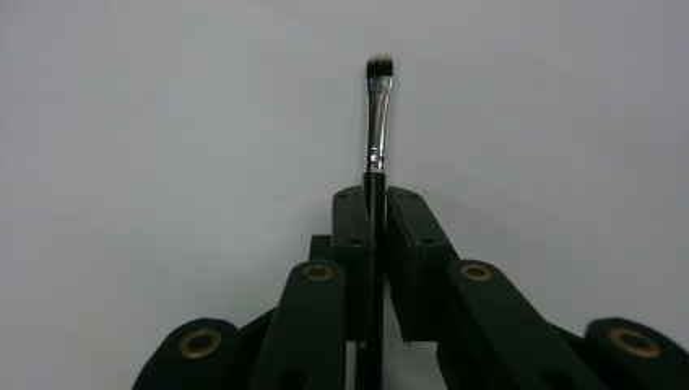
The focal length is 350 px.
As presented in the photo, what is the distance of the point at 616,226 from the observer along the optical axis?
116 mm

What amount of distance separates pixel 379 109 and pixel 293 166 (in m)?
0.04

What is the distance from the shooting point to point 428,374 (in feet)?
0.33

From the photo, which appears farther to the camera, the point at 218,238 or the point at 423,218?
the point at 218,238

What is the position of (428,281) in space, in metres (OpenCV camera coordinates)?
(0.017, 0.018, 0.072)

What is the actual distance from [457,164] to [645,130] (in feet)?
0.24

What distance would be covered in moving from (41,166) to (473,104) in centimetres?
15.7

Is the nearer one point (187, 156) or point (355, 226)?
point (355, 226)

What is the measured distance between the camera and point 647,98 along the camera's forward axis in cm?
13.5

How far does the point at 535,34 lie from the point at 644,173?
0.225 ft

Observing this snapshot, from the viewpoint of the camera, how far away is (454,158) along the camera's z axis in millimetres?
125

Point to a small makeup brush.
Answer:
(377, 114)

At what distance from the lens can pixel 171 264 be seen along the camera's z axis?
11.0cm

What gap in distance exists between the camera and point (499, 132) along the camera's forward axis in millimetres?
129

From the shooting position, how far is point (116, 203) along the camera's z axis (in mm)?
118

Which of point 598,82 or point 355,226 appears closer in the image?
point 355,226

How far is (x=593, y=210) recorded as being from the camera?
119 mm

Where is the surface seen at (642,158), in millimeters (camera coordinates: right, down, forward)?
(107, -13, 126)
